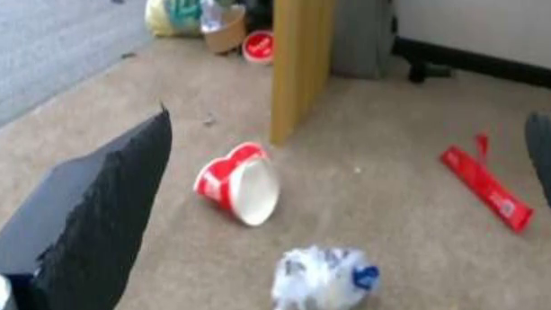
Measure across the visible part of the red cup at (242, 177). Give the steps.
Actual span ≈ 12.7 cm
Endpoints: (214, 160), (277, 200)
Span in the image = √((277 - 214)² + (200 - 160)²) = 75 px
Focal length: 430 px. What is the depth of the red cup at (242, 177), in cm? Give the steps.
Distance from the camera = focal length · actual span / span in the image = 430 · 12.7 / 75 = 72.8 cm
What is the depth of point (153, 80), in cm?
118.7
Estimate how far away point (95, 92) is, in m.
1.101
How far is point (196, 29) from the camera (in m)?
1.434
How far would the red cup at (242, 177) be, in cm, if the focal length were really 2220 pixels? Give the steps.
Distance from the camera = focal length · actual span / span in the image = 2220 · 12.7 / 75 = 375.9 cm
